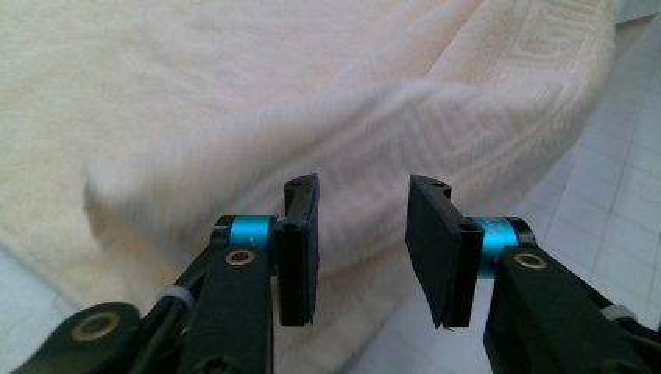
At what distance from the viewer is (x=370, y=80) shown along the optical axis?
21.9cm

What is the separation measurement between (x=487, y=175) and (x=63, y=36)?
314 millimetres

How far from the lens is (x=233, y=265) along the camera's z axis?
0.228 ft

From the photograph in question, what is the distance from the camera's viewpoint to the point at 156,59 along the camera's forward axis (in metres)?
0.24

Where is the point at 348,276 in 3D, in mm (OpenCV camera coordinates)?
(8, 39, 146)

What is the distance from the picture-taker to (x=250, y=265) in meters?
0.07

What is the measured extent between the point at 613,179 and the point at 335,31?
8.11 inches

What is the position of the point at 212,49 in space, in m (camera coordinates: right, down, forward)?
(-0.087, -0.102, 0.248)

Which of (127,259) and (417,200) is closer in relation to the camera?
(417,200)

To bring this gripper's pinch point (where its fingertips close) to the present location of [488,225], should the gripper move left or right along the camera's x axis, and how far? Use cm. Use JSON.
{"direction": "right", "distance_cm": 2.9}

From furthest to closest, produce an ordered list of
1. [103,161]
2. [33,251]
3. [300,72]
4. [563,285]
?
[300,72] > [103,161] > [33,251] > [563,285]

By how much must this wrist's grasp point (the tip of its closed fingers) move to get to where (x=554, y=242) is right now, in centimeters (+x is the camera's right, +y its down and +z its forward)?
(10.1, 2.0, 5.3)

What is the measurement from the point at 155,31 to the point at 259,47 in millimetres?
86

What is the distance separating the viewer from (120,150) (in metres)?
0.20

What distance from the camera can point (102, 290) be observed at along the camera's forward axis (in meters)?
0.15

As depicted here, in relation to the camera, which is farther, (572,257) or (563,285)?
(572,257)

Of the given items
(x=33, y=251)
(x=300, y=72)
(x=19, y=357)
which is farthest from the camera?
(x=300, y=72)

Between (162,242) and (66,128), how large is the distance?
12.1 centimetres

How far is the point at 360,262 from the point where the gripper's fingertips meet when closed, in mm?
43

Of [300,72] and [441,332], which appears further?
[300,72]

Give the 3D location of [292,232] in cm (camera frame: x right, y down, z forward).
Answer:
(-0.8, 1.0, 7.5)

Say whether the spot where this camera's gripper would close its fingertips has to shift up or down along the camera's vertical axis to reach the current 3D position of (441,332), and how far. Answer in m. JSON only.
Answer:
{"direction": "down", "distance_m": 0.054}

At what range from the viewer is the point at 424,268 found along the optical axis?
9.0cm

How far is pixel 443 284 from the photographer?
0.251 ft

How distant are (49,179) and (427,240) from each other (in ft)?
0.67

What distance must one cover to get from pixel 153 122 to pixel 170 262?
0.10 meters

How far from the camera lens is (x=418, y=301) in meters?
0.15
